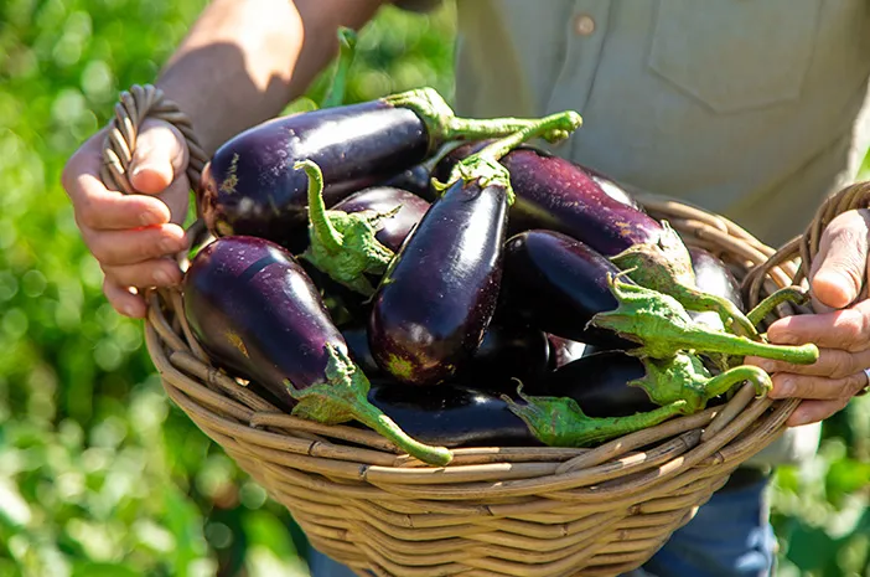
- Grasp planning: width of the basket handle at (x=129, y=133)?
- about 3 inches
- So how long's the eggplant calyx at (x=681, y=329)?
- about 4 inches
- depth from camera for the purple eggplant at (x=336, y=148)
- about 40 inches
